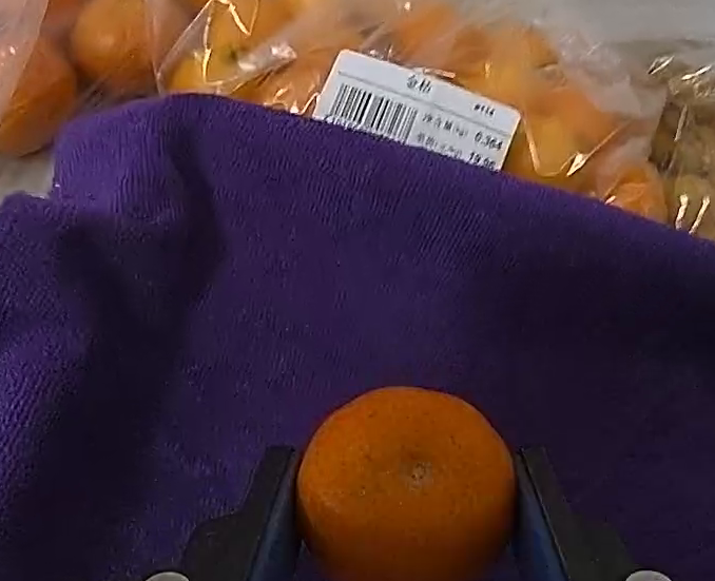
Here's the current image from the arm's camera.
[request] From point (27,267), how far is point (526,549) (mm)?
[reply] 105 millimeters
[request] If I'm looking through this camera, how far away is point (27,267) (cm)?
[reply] 11.7 centimeters
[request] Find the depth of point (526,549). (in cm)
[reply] 9.5 centimeters
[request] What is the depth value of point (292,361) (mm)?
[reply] 158 millimeters
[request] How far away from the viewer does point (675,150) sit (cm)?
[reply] 20.3 centimeters
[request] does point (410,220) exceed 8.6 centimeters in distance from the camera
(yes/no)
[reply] yes
